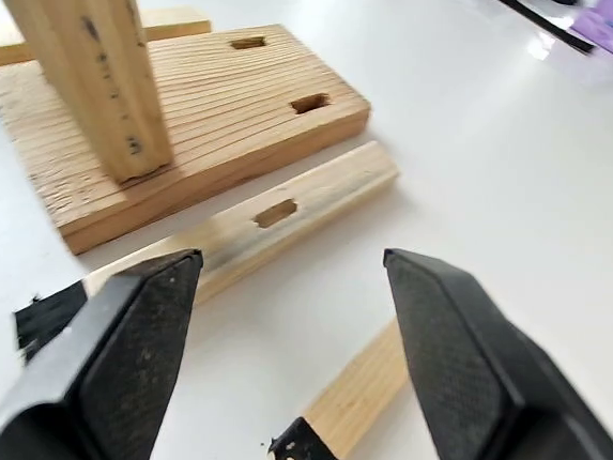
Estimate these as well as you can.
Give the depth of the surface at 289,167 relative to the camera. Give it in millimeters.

234 millimeters

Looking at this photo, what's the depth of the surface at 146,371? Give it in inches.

2.6 inches

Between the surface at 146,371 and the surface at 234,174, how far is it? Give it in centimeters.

15.1 centimeters

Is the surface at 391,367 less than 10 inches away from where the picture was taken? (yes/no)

Yes

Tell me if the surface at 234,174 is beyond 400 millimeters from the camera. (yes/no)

No

